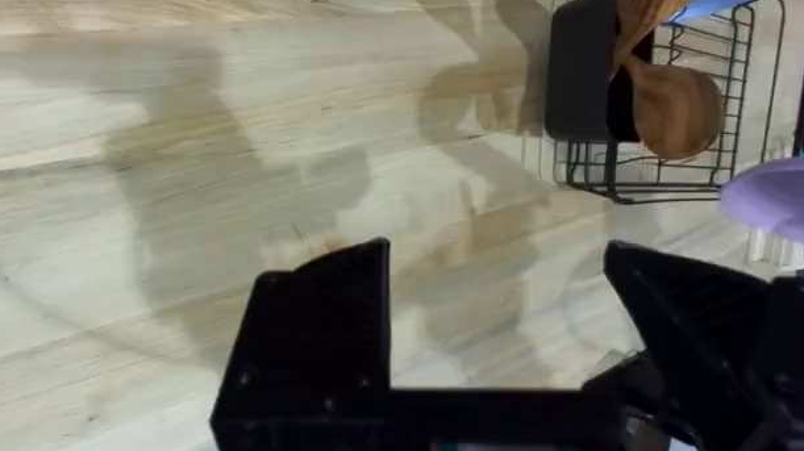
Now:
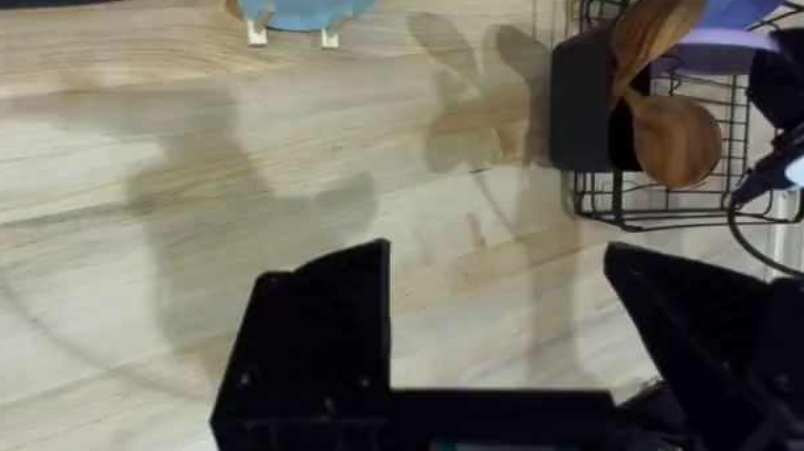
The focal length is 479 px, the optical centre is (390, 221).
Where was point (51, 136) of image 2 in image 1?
[20, 83]
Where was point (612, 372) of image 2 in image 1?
[596, 343]
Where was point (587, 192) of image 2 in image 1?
[580, 163]
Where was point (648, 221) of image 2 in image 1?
[639, 194]
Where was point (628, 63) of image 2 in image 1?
[632, 28]
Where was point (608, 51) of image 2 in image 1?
[613, 15]
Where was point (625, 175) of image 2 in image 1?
[620, 147]
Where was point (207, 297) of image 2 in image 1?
[189, 259]
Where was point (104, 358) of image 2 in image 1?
[81, 319]
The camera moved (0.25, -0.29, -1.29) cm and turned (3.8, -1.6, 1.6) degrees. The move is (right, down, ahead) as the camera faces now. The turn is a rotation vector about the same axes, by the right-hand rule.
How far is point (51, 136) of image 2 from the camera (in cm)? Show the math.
In image 1: (20, 83)
Lens distortion: small
With the camera's turn undone = (20, 83) rotated by (-3.8, 1.6, -1.6) degrees = (43, 129)
Parallax in x = 43 − 51 = -8 px, too small to triangulate
Depth by eye ≈ 38.4 cm
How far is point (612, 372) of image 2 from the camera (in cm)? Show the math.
In image 1: (596, 343)
Lens distortion: small
With the camera's turn undone = (596, 343) rotated by (-3.8, 1.6, -1.6) degrees = (620, 373)
Parallax in x = 620 − 612 = 8 px, too small to triangulate
Depth by eye ≈ 68.2 cm
